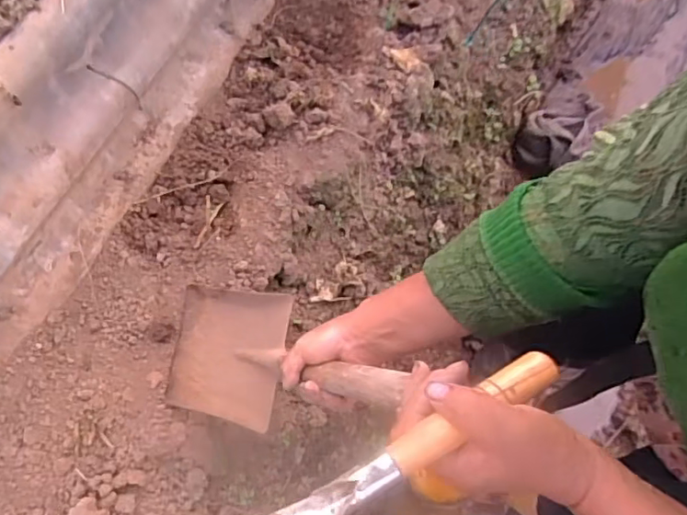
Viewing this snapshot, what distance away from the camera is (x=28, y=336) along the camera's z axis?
2.376 feet

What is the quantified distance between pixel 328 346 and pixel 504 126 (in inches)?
39.16

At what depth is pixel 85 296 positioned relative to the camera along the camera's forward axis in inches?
31.11

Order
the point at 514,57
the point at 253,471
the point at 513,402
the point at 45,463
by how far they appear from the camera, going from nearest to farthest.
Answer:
the point at 513,402
the point at 45,463
the point at 253,471
the point at 514,57

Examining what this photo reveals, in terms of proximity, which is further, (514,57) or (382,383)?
(514,57)

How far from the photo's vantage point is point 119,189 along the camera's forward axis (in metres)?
0.83

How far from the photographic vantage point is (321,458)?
36.04 inches

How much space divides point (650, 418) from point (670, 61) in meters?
1.46

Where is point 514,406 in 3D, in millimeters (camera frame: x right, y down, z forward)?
(99, 91, 349)

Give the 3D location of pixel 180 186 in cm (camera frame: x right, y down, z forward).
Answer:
(-27.7, -11.9, 89.6)

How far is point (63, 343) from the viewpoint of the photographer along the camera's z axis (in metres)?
0.75

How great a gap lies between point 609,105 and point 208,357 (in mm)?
1297

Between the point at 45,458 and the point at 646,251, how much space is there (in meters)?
0.72

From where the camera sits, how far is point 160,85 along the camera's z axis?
893 mm

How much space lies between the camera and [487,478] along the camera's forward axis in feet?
1.13

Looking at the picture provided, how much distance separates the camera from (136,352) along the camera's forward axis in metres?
0.79

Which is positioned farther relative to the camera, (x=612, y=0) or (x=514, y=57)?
(x=612, y=0)

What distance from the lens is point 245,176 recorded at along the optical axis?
0.94 metres

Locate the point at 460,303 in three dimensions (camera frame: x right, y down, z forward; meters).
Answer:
(0.088, 0.038, 0.458)

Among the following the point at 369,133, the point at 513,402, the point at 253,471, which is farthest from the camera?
the point at 369,133

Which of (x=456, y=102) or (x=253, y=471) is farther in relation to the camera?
(x=456, y=102)

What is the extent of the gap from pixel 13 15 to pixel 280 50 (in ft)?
1.72

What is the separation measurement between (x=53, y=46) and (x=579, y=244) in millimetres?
639
